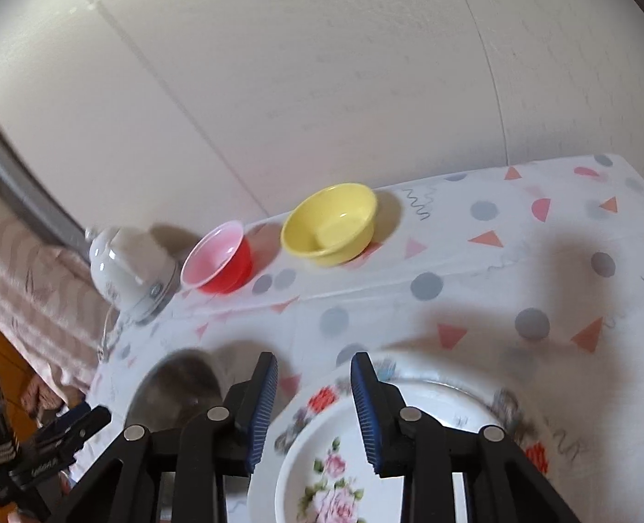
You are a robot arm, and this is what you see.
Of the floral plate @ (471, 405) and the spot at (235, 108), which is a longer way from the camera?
the spot at (235, 108)
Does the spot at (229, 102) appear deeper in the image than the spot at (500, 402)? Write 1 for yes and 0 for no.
1
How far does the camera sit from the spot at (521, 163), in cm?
around 30.6 centimetres
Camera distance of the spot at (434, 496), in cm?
around 4.2 centimetres
